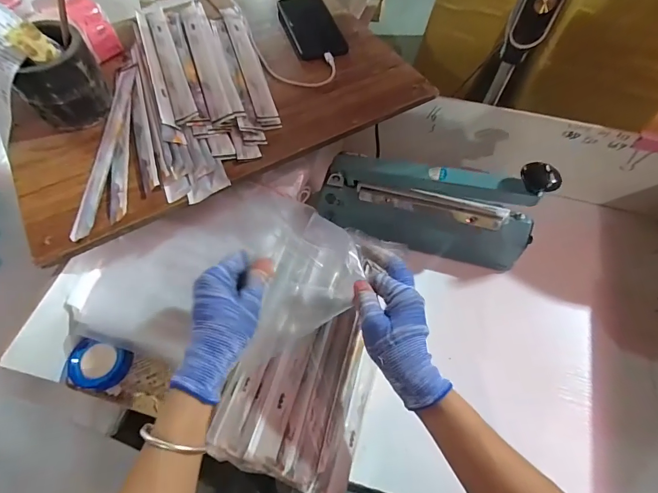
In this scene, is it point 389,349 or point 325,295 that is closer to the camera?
point 389,349

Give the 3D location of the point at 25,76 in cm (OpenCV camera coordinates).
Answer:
(-35.5, -19.9, 40.9)

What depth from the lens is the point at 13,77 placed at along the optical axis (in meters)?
0.40

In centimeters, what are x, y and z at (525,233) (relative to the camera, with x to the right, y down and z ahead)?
(27.2, -1.9, 51.3)

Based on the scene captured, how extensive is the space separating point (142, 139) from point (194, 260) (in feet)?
0.55

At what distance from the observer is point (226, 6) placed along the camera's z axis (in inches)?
24.29

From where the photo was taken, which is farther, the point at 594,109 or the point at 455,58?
the point at 455,58

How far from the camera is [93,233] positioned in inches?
15.42

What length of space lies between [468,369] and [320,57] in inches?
19.65

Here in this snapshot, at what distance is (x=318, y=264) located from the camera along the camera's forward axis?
49.5 cm

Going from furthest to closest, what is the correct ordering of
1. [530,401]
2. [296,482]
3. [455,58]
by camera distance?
[455,58] > [530,401] > [296,482]

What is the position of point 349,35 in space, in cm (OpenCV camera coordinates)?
(3.3, -34.6, 58.8)

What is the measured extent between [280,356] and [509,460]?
246 millimetres

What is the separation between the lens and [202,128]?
450mm

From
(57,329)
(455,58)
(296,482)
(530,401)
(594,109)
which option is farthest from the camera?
(455,58)

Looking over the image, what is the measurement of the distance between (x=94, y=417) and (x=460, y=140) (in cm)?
74.0

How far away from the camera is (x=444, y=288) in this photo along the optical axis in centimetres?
53.7

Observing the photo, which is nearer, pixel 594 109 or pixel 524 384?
pixel 524 384

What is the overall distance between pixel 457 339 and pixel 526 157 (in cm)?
31.8

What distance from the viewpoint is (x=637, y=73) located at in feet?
3.46

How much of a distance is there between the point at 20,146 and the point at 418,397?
538 mm

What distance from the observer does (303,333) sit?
44.4cm

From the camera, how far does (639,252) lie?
60.3 cm
